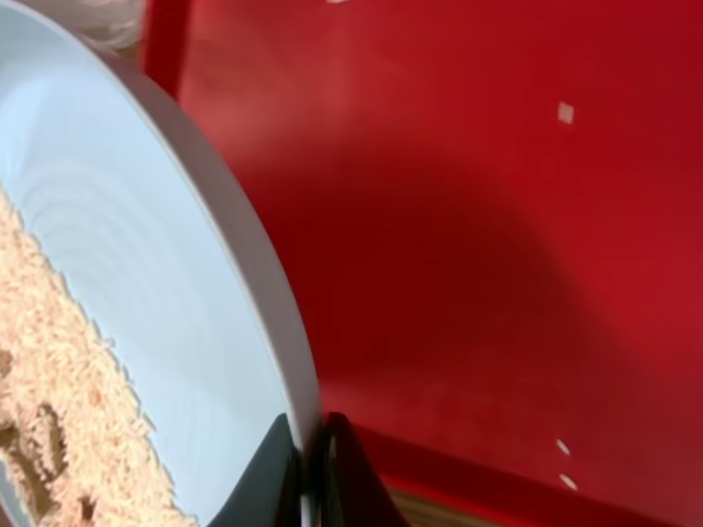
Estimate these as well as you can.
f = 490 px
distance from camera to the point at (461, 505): 21 centimeters
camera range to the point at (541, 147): 19 centimeters
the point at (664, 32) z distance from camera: 18 centimeters
